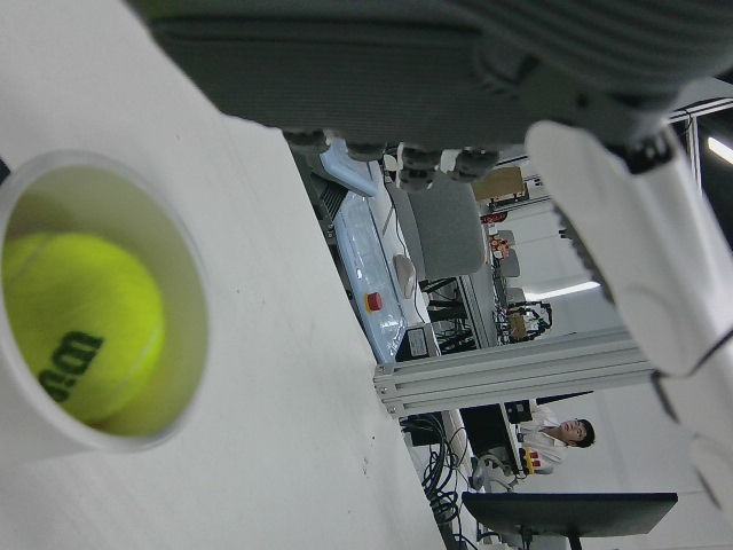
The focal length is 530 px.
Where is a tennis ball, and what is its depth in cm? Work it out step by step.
Location: (83, 300)
Edge pixels: (62, 232), (115, 411)
Apparent span = √((115 - 62)² + (411 - 232)²) = 187 px
Physical span ≈ 6.9 cm
Distance from the camera = focal length × physical span / apparent span = 530 × 6.9 / 187 = 19.6 cm
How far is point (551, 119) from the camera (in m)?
0.08
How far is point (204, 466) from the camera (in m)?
0.33
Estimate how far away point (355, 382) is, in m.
0.60
